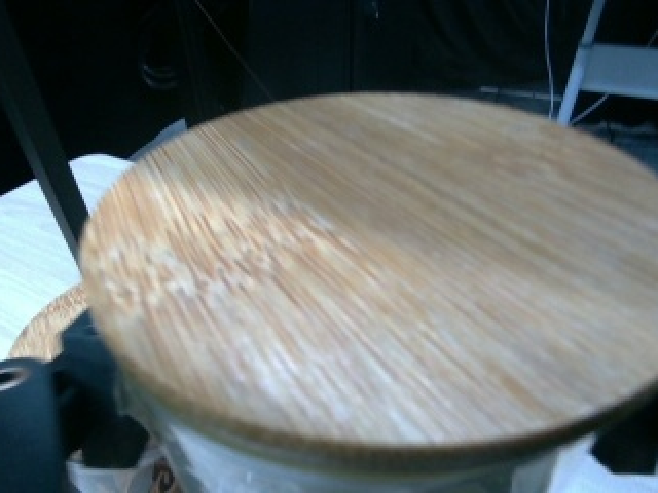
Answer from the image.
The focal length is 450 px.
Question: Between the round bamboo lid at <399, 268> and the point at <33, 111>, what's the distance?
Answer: About 15.0 centimetres.

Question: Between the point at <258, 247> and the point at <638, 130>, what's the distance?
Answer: About 218.3 centimetres.

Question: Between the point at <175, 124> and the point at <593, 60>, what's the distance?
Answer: About 142.9 centimetres.

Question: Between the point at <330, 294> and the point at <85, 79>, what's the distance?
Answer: About 142.8 centimetres.

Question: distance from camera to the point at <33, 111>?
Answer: About 15.2 centimetres.

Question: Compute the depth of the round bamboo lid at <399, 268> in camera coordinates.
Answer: About 6.9 centimetres.

